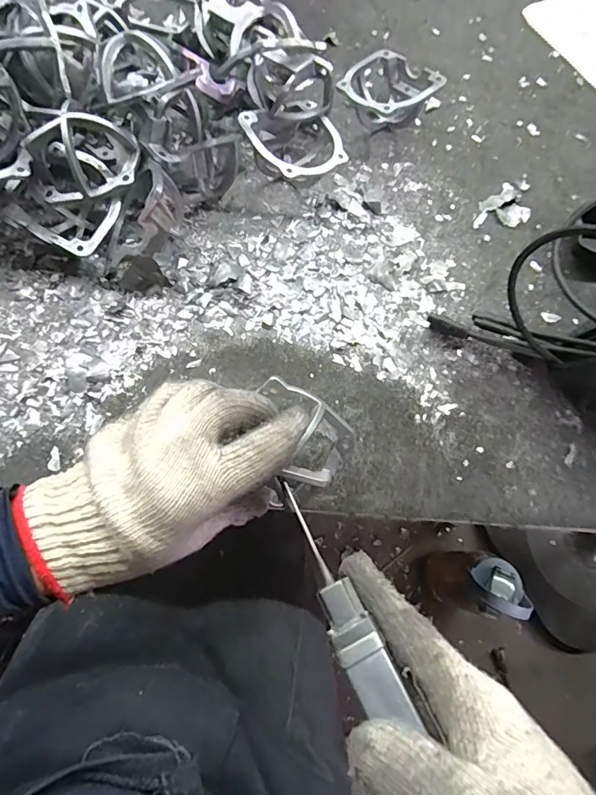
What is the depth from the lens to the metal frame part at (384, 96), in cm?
44.1
